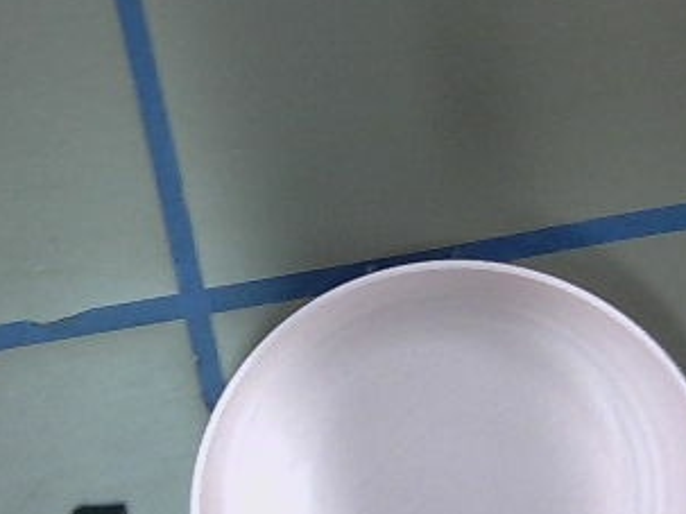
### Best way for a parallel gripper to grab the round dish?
Pinch the rim, one finger inside

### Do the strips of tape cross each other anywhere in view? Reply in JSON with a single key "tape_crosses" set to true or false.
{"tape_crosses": true}

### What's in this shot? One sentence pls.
A pale round dish sits partly in view on a greyish-green surface marked with crossing strips of blue tape.

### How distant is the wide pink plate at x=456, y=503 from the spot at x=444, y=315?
About 3.0 inches

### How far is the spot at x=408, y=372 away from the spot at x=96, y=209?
About 5.2 inches

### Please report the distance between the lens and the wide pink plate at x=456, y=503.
About 16.1 inches

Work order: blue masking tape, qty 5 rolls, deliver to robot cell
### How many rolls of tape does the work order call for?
5 rolls

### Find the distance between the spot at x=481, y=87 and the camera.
About 15.4 inches

